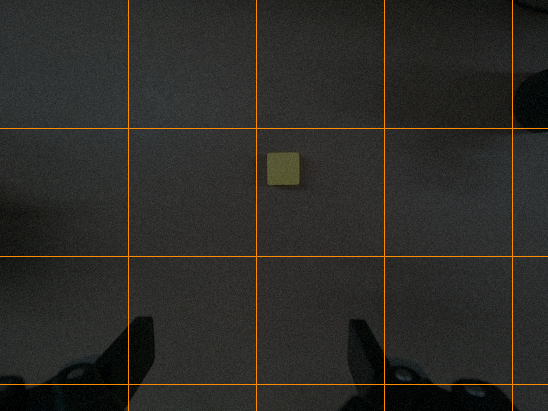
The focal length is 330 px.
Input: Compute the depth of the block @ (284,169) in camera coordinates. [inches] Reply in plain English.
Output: I'd say 20.1 inches.
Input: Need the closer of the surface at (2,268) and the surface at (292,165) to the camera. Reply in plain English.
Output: The surface at (292,165) is nearer.
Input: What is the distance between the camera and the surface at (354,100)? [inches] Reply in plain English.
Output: The camera is 21.3 inches from the surface at (354,100).
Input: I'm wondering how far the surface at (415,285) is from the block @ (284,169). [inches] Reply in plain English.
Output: 12.2 inches
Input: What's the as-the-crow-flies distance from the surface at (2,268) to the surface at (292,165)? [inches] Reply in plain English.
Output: Just about 22.1 inches.
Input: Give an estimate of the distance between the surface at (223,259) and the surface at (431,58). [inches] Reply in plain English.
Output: approx 18.9 inches
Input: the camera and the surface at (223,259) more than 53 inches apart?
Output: Nope
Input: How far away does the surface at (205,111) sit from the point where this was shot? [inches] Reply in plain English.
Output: That's 21.8 inches.
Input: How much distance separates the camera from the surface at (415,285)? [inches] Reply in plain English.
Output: Estimated at 22.7 inches.
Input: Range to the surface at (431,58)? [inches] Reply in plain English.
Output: The depth is 20.9 inches.
